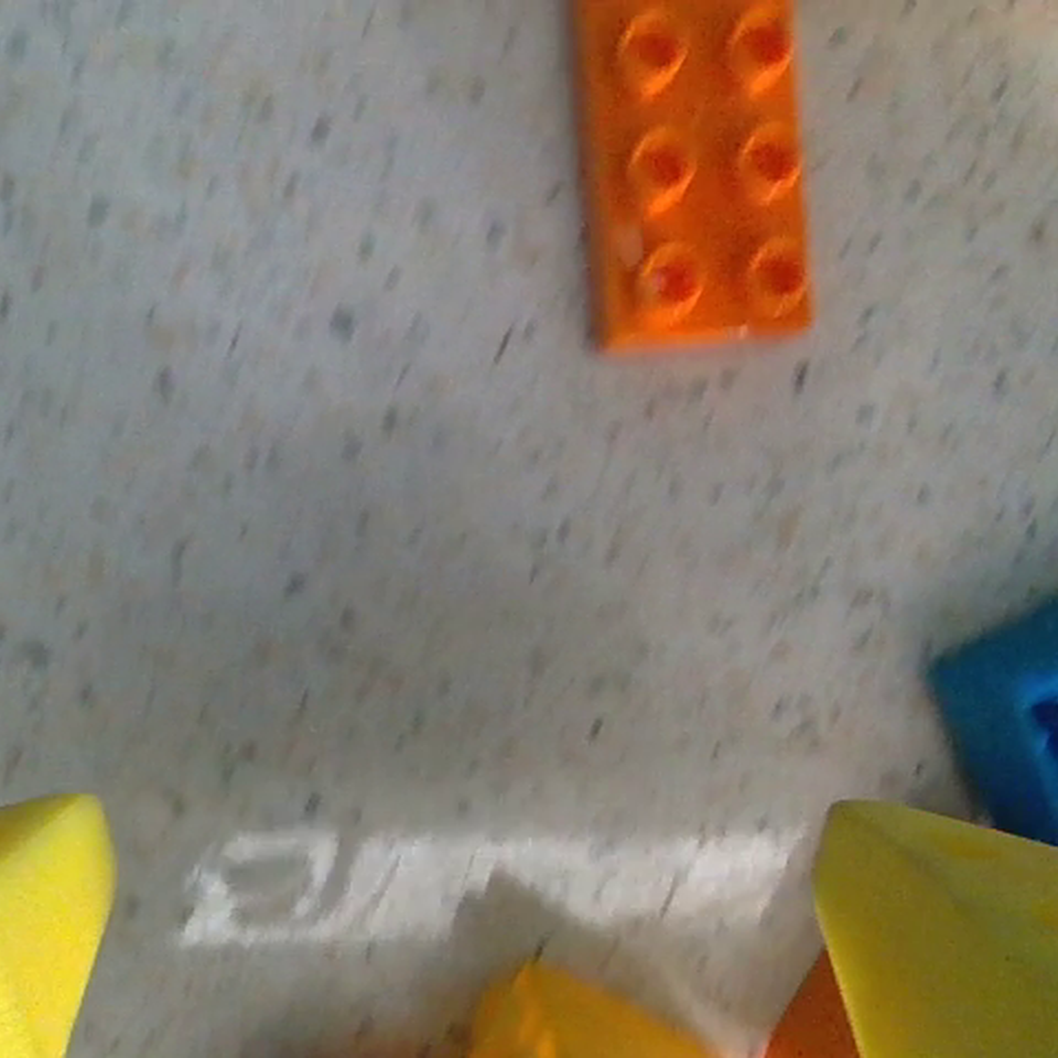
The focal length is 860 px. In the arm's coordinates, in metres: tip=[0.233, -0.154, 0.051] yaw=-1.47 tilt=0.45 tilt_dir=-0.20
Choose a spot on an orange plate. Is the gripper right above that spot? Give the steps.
Orange plate: pixel (697, 168)
Where the gripper would land: (424, 736)
Offset right in the picture: about 0.038 m
Offset up in the picture: about 0.085 m
Picture right, in the arm's axes = (cos(yaw), sin(yaw)) = (cos(-1.47), sin(-1.47)) = (0.101, -0.995)
Picture up, in the arm's axes = (-sin(yaw), cos(yaw)) = (0.995, 0.101)
Move = offset right * picture right + offset up * picture up = 0.038 * (0.101, -0.995) + 0.085 * (0.995, 0.101) = (0.088, -0.029) m
New position = tip + move = (0.233, -0.154) + (0.088, -0.029) = (0.321, -0.183) m
Distance to move = sqrt(0.088^2 + (-0.029)^2) = 0.093 m
Lined up (within 0.02 m)? 0.093 >= 0.02, so no
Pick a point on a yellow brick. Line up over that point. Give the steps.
Yellow brick: pixel (569, 1019)
Where the gripper would land: (424, 736)
Offset right in the picture: about 0.020 m
Offset up in the picture: about -0.039 m
Picture right, in the arm's axes = (cos(yaw), sin(yaw)) = (cos(-1.47), sin(-1.47)) = (0.101, -0.995)
Picture up, in the arm's axes = (-sin(yaw), cos(yaw)) = (0.995, 0.101)
Move = offset right * picture right + offset up * picture up = 0.020 * (0.101, -0.995) + (-0.039) * (0.995, 0.101) = (-0.037, -0.024) m
New position = tip + move = (0.233, -0.154) + (-0.037, -0.024) = (0.196, -0.178) m
Distance to move = sqrt((-0.037)^2 + (-0.024)^2) = 0.044 m
Lined up before the move (within 0.02 m)? 0.044 >= 0.02, so no
